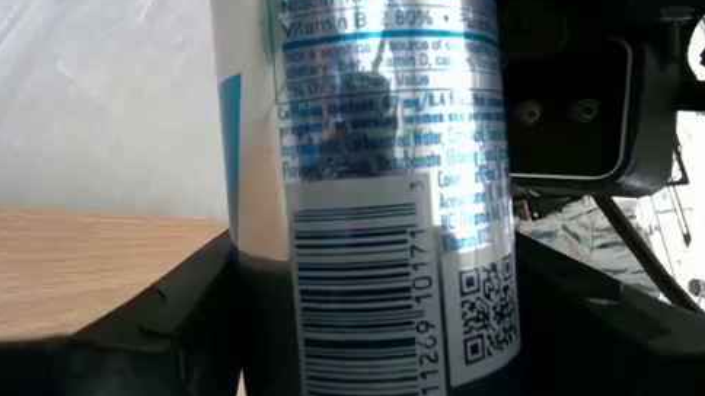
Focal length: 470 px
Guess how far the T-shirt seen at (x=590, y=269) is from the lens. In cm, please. No T-shirt in this image
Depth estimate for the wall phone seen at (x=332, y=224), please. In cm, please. No wall phone in this image
